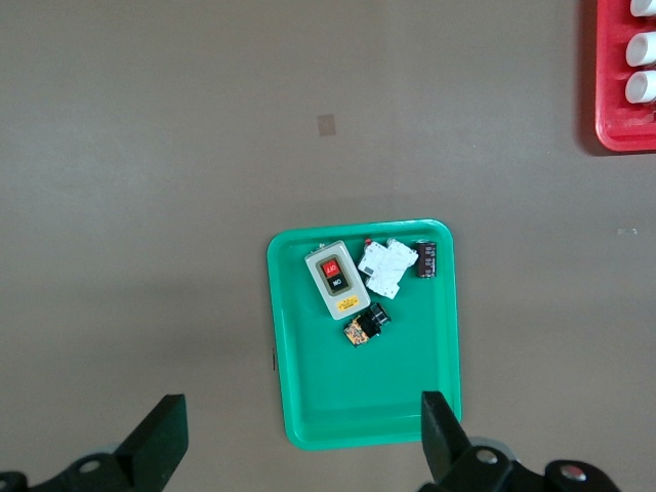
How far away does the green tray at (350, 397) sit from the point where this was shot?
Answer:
61.0 centimeters.
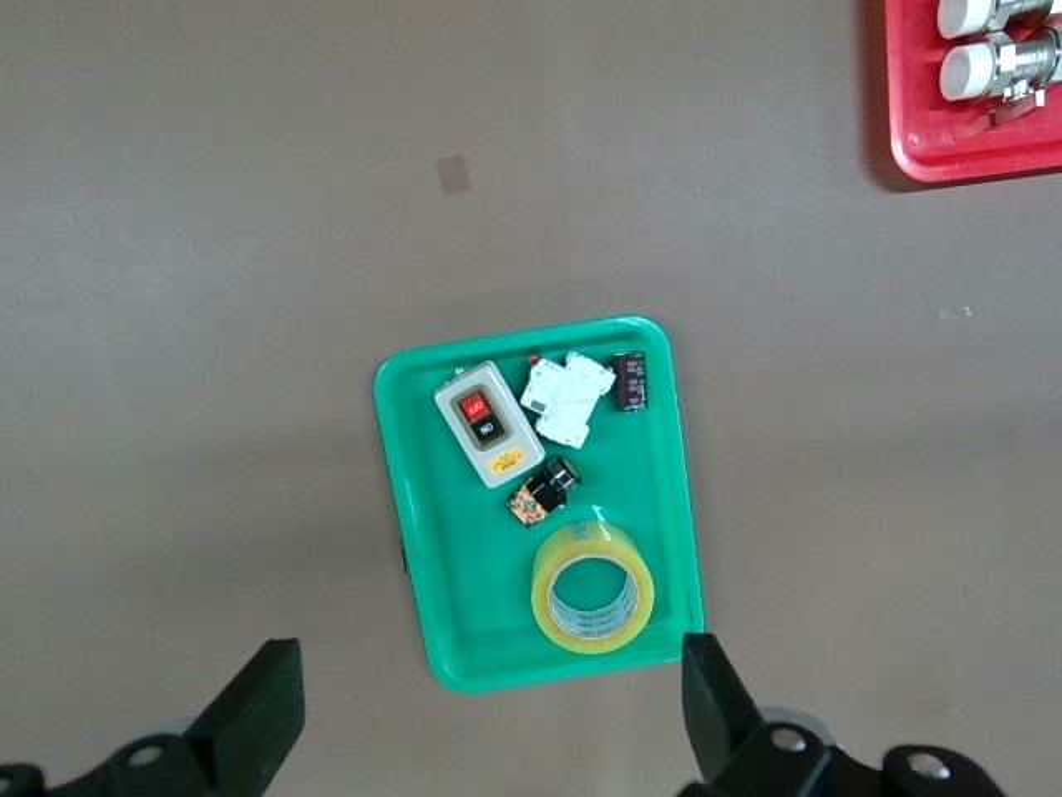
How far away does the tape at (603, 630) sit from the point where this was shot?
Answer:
59.1 centimeters.
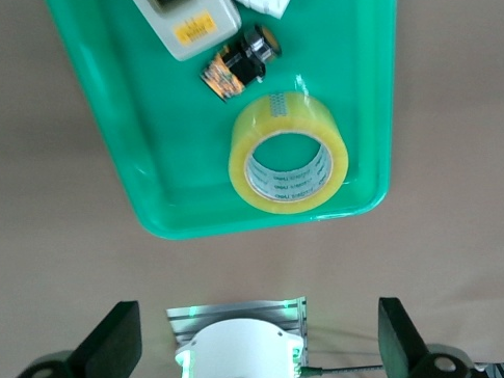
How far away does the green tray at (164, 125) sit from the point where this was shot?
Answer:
39.1 centimeters.
